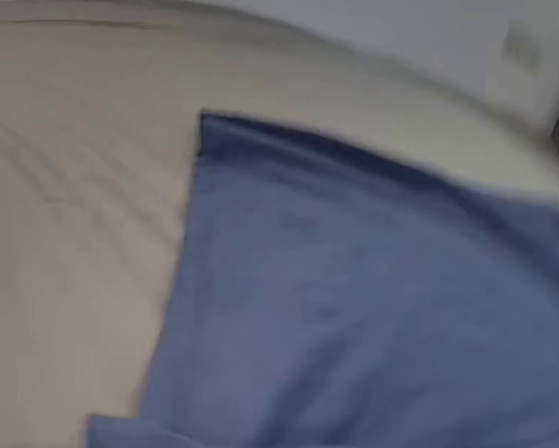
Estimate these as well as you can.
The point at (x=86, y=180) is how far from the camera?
324 millimetres from the camera.
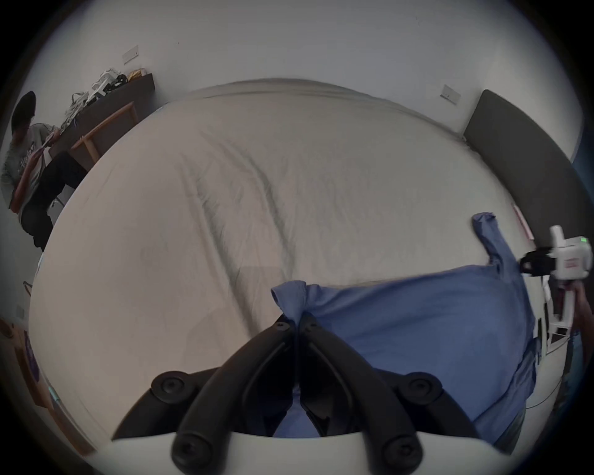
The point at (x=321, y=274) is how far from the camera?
184 millimetres from the camera.
